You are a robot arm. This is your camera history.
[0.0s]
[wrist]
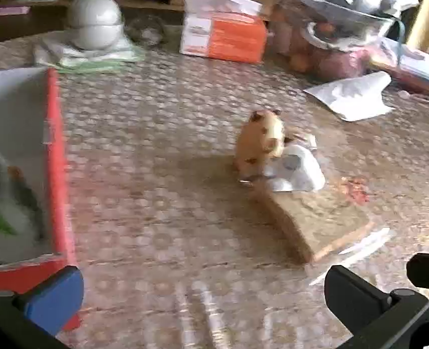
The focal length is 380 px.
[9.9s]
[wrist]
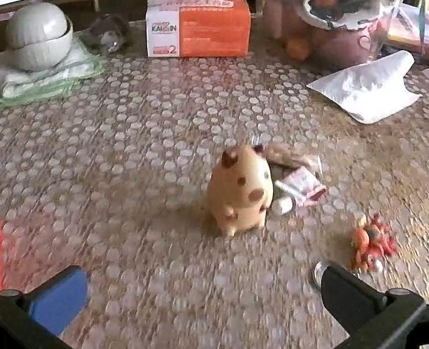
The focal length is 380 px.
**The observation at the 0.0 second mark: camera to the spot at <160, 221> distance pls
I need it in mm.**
approximately 351 mm

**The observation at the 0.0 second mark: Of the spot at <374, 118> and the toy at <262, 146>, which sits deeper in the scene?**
the spot at <374, 118>

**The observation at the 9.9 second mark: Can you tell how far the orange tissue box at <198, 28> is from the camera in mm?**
approximately 444 mm

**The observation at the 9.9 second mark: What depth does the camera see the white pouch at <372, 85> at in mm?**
approximately 425 mm

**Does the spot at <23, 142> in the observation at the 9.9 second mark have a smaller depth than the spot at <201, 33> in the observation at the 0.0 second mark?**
yes

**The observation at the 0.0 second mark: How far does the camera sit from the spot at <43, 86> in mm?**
approximately 326 mm

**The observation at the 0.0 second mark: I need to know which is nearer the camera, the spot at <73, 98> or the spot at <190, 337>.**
the spot at <190, 337>

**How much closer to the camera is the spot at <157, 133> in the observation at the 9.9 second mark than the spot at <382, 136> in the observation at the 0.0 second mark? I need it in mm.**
147 mm

